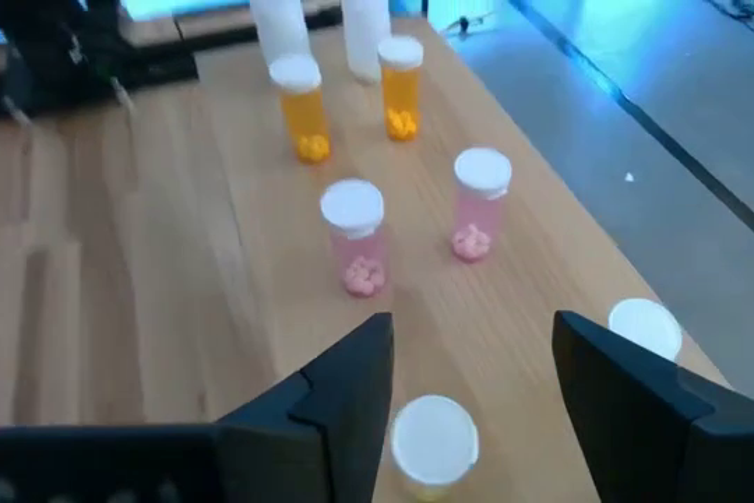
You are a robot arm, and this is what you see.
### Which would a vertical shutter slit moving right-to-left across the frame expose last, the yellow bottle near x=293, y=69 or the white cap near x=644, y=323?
the yellow bottle

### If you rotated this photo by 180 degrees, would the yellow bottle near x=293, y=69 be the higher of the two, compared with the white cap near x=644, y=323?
no

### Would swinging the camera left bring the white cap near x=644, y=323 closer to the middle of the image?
no

